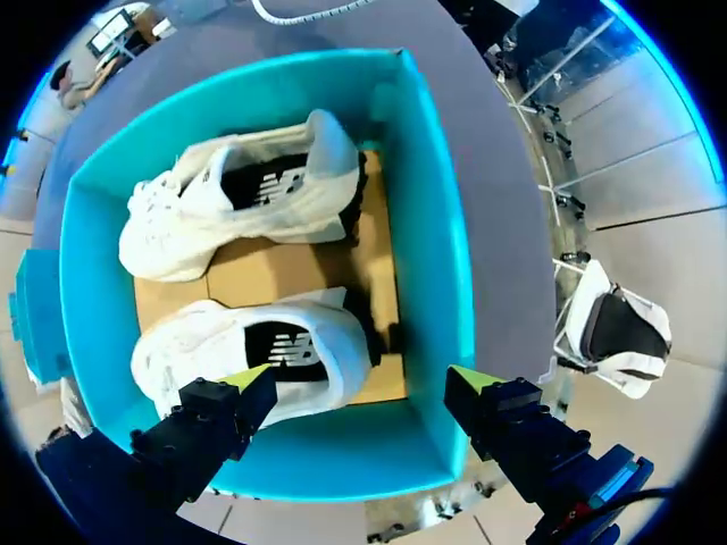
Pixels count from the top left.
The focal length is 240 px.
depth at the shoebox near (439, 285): 13 cm
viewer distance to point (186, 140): 15 cm
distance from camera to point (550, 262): 26 cm
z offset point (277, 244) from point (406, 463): 10 cm
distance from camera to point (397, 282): 24 cm
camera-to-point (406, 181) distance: 17 cm
